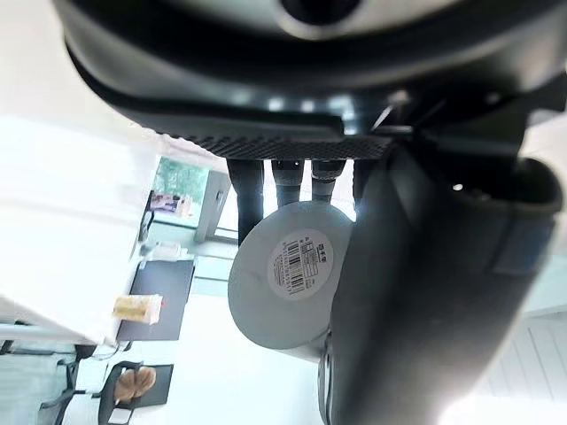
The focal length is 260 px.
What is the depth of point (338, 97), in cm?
4.7
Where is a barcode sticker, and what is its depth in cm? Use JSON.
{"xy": [299, 266], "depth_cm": 11.5}
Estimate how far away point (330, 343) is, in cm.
8.6
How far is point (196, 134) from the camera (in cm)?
6.0
